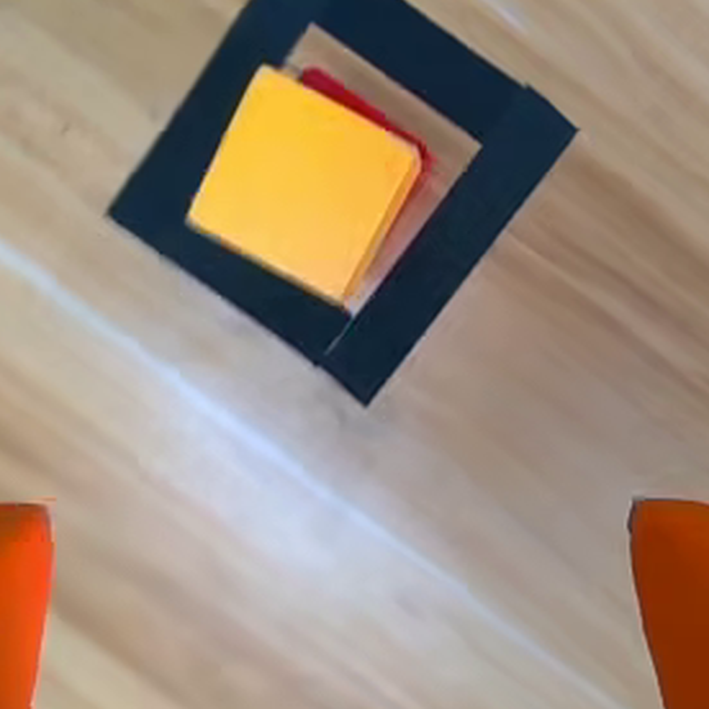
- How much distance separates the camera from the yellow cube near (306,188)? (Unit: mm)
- 227 mm
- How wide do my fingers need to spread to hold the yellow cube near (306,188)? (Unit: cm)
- 4.3 cm
